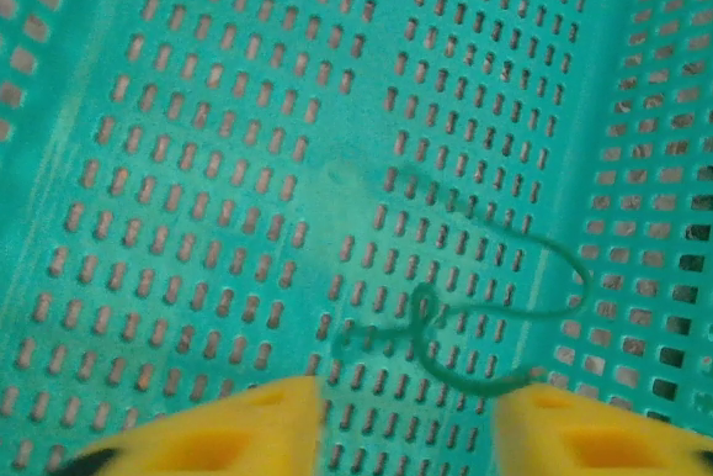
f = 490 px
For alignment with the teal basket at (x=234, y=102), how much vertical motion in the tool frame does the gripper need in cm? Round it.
up 4 cm
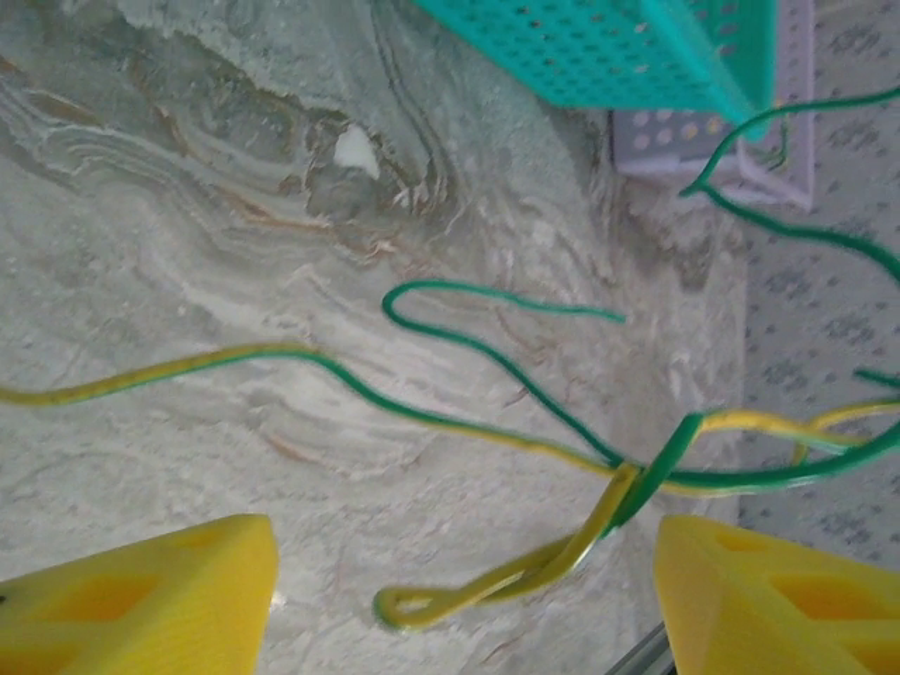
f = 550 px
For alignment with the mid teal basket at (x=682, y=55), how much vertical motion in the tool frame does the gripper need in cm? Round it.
up 8 cm
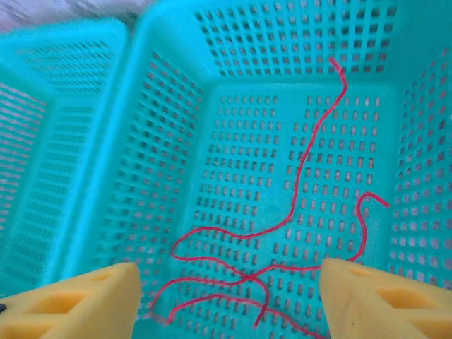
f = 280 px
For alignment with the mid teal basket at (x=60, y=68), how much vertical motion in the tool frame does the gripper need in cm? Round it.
up 4 cm
